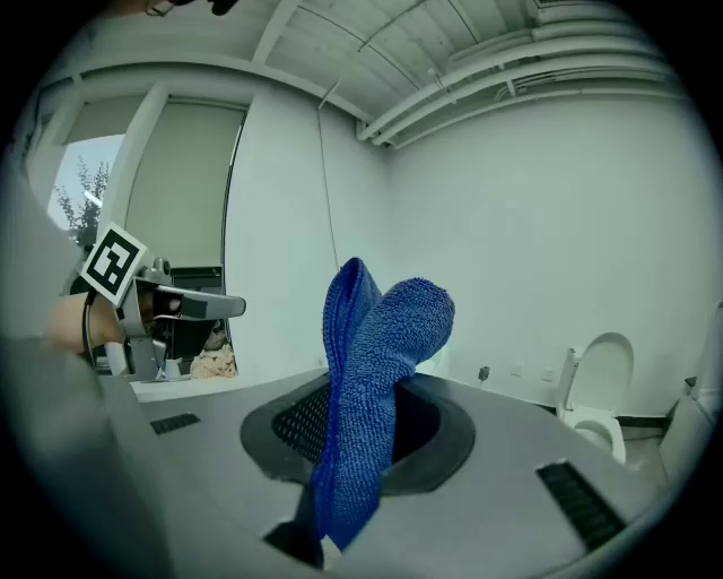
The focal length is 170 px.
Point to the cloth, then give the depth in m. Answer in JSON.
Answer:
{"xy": [380, 340], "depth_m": 0.084}

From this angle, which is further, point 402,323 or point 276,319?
point 276,319

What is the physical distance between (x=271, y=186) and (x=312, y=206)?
1.132 feet

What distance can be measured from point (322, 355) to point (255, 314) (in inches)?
24.81

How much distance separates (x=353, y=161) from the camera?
150.7 centimetres

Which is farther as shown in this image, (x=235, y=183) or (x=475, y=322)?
(x=475, y=322)

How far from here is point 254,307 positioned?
101.0 centimetres

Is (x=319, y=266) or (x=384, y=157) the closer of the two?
(x=319, y=266)

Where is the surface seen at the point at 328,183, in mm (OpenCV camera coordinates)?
(-297, -895, 1338)

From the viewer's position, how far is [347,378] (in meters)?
0.080

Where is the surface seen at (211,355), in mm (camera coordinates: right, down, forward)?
(-1038, 475, 903)

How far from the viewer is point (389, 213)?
1865mm

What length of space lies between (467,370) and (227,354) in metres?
1.928

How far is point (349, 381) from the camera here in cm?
7.9

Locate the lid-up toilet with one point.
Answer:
(599, 396)

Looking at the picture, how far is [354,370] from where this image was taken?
80 millimetres

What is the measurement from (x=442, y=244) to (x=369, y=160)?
1.237 m

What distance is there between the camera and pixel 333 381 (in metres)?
0.084

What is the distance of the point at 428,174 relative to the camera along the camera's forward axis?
148.4 centimetres
